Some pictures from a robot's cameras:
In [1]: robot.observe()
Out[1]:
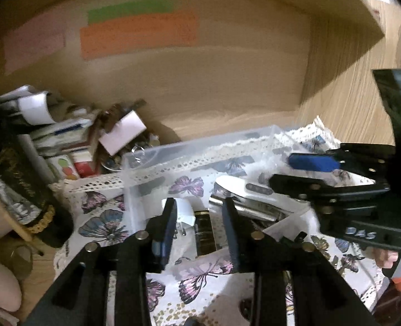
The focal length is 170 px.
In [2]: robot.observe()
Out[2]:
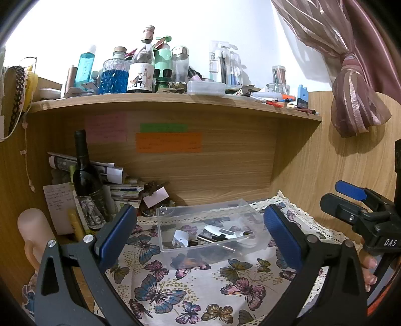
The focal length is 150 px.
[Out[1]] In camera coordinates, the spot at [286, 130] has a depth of 0.390m.
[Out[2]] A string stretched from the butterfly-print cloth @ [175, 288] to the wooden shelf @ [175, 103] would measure 0.351m.
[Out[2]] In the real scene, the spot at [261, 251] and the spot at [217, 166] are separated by 0.316m, point to point.
